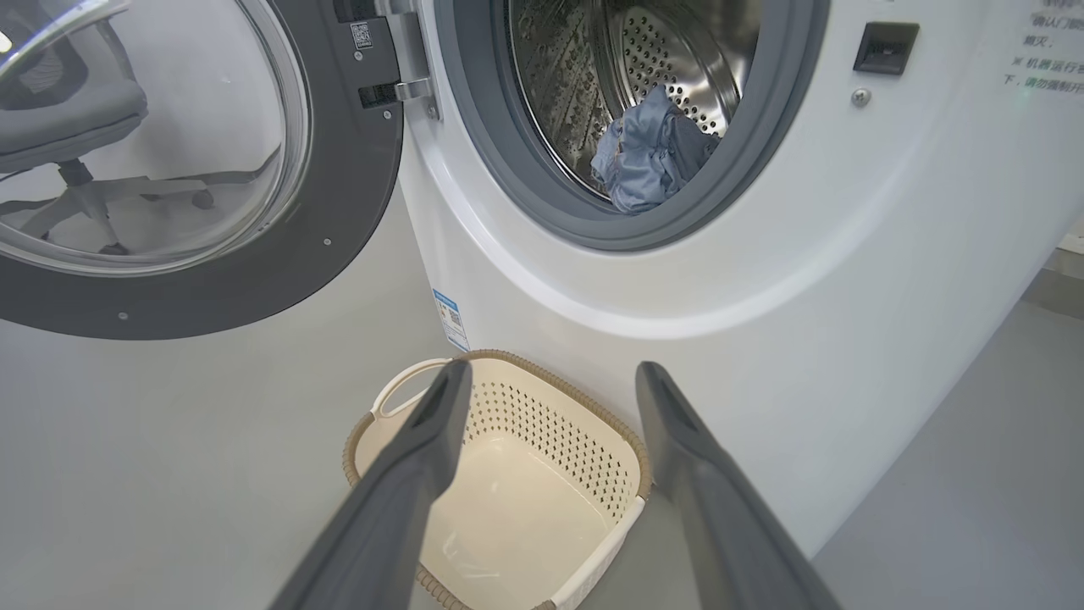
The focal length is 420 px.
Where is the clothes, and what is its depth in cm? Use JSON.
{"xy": [649, 149], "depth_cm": 36.0}
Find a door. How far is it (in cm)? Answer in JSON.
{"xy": [340, 212], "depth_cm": 43.8}
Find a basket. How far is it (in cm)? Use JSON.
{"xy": [543, 424], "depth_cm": 50.4}
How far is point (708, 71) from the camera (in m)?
0.503
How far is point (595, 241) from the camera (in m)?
0.372
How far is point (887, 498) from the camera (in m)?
0.267
